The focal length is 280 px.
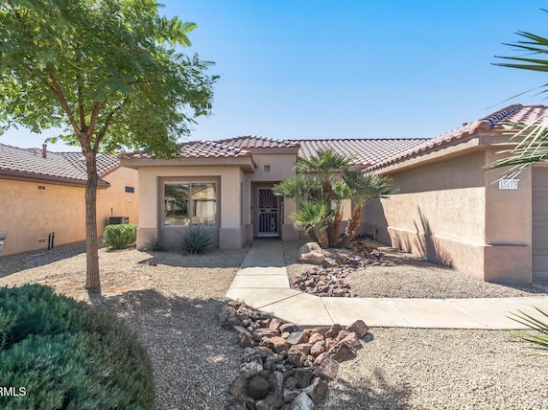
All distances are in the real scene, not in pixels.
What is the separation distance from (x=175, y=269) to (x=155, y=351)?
494cm

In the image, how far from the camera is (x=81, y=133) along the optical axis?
6223 mm

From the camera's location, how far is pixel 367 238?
595 inches

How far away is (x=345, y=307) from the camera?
18.9 feet

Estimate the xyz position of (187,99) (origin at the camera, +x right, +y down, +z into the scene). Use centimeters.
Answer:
(-174, -213, 564)

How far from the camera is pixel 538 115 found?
26.9 ft

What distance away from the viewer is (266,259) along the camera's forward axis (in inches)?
402

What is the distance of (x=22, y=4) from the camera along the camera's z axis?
3.52 m

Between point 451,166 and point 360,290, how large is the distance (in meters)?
5.01

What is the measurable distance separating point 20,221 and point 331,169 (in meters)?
12.7

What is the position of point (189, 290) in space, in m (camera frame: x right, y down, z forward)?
(-1.99, 2.02, 6.60)

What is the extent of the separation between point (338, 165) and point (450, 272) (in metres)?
5.03

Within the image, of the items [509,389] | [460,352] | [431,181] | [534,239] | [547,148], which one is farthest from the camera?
[431,181]

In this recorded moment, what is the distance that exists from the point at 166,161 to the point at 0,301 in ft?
32.8

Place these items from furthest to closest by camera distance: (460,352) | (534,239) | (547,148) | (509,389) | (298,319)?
(534,239) > (298,319) > (460,352) > (509,389) > (547,148)

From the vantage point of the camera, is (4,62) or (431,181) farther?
(431,181)

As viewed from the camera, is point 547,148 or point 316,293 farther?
point 316,293

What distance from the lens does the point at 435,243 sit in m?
9.45

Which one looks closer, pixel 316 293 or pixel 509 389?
pixel 509 389

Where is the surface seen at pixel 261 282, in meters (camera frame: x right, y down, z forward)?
(-0.33, 2.01, 7.37)

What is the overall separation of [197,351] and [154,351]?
57 centimetres

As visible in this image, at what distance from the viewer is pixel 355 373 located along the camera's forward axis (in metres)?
3.67

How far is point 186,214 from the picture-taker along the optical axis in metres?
12.3
